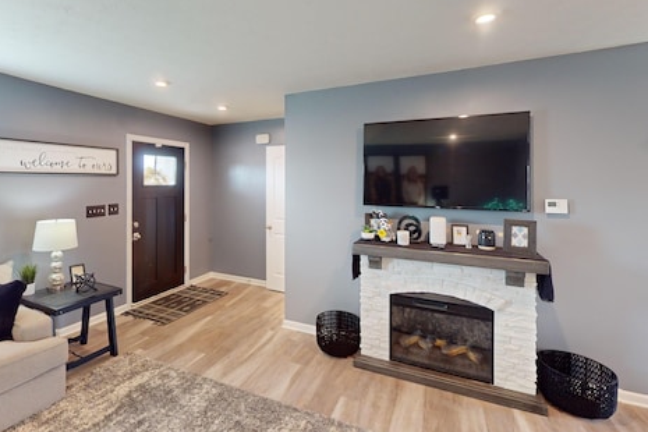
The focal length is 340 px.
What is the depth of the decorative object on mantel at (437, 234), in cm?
272.1
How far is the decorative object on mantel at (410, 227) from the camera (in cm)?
297.3
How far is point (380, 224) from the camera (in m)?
2.94
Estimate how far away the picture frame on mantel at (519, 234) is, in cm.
261.5
